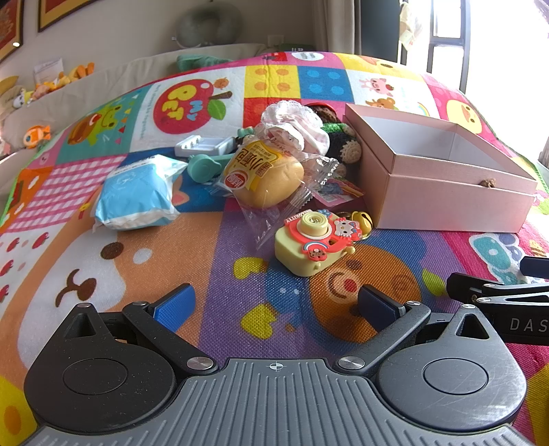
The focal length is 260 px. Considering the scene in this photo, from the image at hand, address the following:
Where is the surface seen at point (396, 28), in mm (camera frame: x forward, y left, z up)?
(778, -533, 876)

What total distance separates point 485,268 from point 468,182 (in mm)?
77

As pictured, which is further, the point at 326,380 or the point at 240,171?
the point at 240,171

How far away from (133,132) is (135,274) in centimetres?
33.9

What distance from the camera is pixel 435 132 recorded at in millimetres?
325

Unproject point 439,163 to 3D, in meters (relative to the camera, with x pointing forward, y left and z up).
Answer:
(0.166, -0.128, 0.049)

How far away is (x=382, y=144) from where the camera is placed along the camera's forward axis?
19.4cm

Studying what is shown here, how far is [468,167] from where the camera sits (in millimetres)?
164

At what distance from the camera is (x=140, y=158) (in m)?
0.356

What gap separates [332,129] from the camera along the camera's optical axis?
259mm

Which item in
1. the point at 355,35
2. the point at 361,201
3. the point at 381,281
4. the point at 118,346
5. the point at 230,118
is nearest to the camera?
the point at 118,346

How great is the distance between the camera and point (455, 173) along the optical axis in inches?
6.62

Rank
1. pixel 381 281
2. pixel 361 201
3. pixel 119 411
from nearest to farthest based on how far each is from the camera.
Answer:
pixel 119 411
pixel 381 281
pixel 361 201

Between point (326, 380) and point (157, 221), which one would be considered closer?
point (326, 380)

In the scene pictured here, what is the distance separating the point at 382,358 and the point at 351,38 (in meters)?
0.941

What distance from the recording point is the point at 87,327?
7.4 cm

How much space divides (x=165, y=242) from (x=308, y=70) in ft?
1.404

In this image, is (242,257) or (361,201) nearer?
(242,257)

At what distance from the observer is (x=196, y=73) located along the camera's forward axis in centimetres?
43.8

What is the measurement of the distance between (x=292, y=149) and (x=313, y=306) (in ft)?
0.400

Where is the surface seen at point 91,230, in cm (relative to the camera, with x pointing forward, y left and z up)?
(21.0, 18.4, -0.3)

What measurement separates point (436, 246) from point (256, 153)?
17.3cm

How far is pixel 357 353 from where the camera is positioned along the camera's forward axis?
0.211ft
